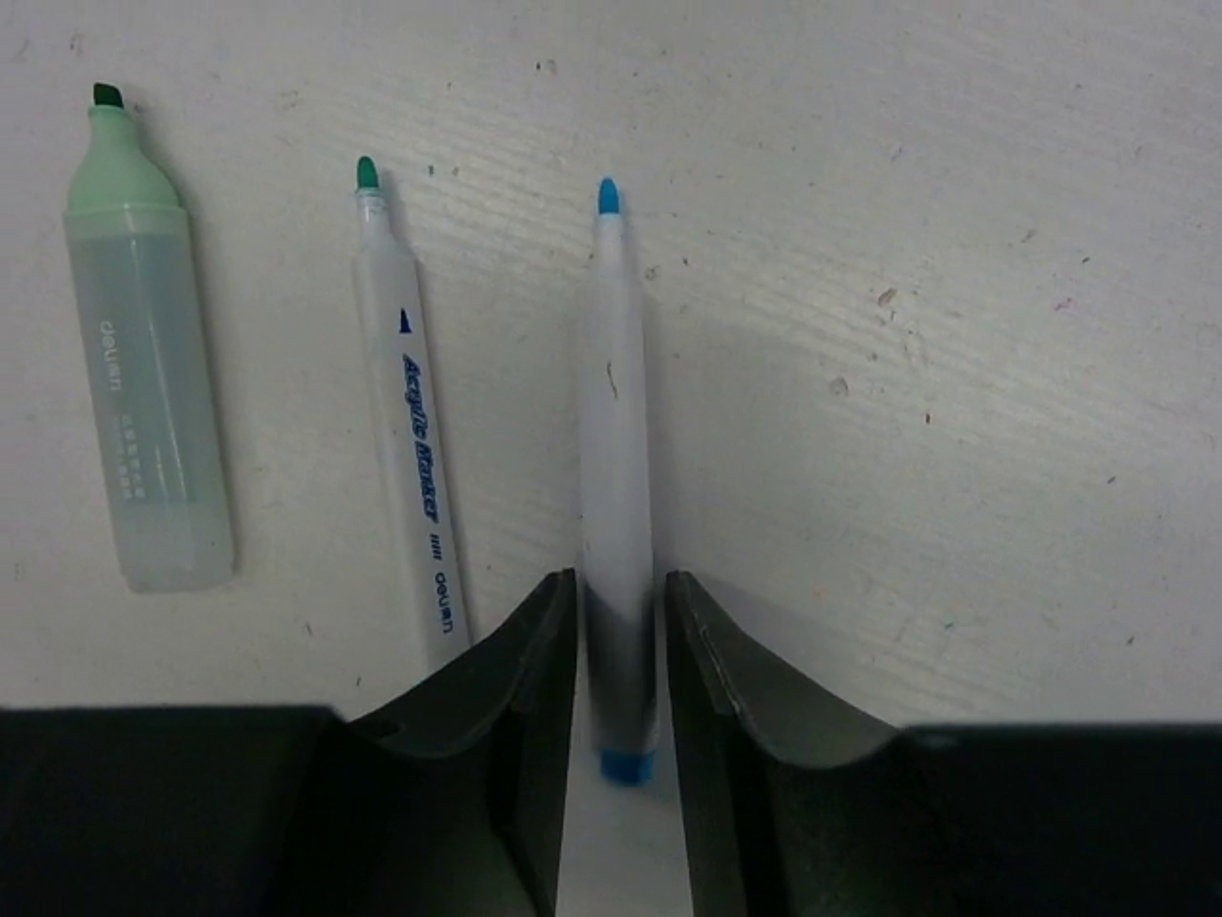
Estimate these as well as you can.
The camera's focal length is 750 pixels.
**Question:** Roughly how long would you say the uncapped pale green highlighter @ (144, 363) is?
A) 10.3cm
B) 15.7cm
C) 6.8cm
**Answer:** A

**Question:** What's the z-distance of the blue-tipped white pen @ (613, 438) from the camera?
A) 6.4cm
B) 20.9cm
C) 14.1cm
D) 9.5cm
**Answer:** C

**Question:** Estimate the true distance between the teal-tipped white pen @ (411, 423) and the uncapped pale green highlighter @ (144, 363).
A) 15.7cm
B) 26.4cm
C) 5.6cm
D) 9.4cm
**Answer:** C

